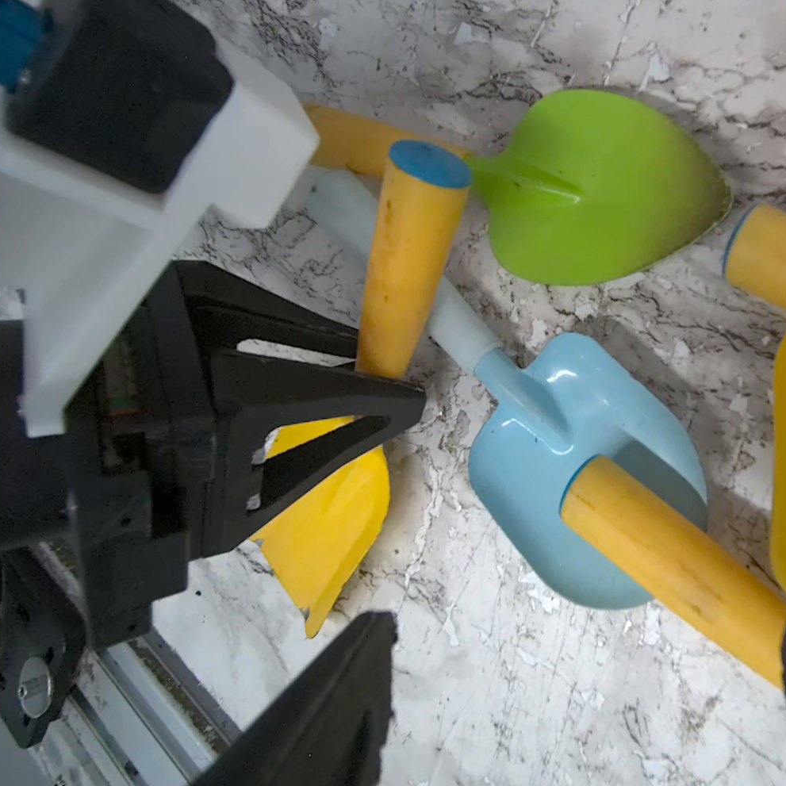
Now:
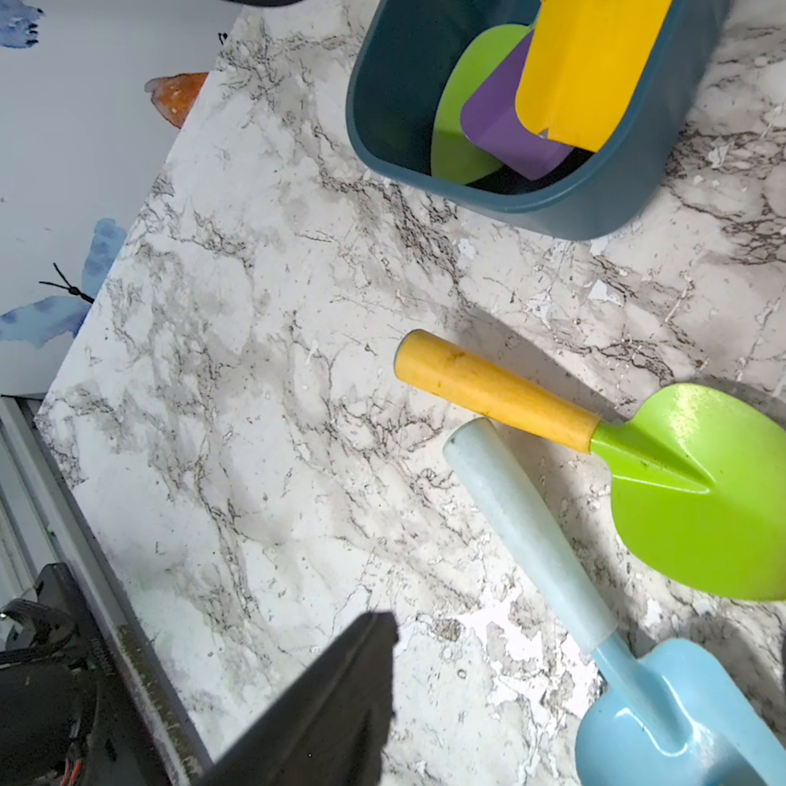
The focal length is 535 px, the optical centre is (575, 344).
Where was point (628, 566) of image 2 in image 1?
[512, 295]
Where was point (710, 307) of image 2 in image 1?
[574, 19]
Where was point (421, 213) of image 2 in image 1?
[278, 4]
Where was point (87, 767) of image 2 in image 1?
[1, 635]
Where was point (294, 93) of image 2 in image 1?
out of view
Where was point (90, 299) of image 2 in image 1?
out of view
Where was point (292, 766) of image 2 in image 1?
on the gripper
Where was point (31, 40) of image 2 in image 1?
out of view
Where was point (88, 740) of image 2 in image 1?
out of view
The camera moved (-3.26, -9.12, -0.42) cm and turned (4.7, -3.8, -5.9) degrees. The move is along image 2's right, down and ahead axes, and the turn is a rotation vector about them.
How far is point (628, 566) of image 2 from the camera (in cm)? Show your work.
Match in image 1: (512, 295)
Lens distortion: small, but non-square pixels can throw off triangulation
Depth by eye ~ 22.8 cm
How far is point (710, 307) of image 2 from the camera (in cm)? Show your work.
Match in image 1: (574, 19)
Lens distortion: small, but non-square pixels can throw off triangulation
Depth by eye ~ 23.5 cm
